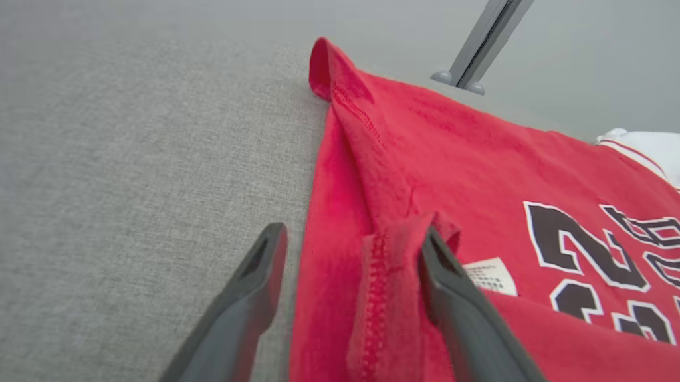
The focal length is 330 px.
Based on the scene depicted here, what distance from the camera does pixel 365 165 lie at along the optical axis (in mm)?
159

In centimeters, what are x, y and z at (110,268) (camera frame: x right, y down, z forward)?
(-8.4, 2.8, 11.9)

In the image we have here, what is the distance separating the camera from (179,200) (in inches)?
5.70

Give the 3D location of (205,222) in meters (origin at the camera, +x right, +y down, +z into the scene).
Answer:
(-0.057, 0.013, 0.140)

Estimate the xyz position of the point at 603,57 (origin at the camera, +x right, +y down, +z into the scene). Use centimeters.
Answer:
(48.9, -24.9, 56.7)

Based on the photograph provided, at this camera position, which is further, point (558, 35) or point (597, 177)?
point (558, 35)

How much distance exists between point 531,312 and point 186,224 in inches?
5.63

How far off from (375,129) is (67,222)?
0.464ft

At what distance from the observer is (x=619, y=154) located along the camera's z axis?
26.0 cm

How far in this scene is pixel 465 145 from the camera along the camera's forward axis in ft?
0.702

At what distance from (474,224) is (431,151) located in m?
0.057

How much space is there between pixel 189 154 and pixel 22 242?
7.2 centimetres

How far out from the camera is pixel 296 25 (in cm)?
58.7

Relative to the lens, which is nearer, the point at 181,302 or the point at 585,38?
the point at 181,302

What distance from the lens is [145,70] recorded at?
7.94 inches

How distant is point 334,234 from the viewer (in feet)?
0.475

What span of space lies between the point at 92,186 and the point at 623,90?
2.748ft

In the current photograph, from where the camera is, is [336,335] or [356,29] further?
[356,29]

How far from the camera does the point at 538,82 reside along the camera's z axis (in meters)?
0.619

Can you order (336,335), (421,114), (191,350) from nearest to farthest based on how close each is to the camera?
(191,350) → (336,335) → (421,114)

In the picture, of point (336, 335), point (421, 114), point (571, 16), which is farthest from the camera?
point (571, 16)

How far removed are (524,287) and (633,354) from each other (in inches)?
1.98

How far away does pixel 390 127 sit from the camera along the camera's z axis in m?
0.205
